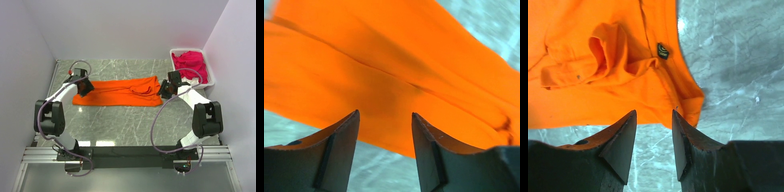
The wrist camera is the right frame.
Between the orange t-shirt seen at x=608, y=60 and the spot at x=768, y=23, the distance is one hundred sixty-two millimetres.
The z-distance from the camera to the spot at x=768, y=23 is one hundred forty-one millimetres.
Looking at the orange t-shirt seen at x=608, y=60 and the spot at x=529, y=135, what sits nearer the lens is the orange t-shirt seen at x=608, y=60.
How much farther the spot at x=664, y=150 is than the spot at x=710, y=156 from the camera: two hundred eleven millimetres.
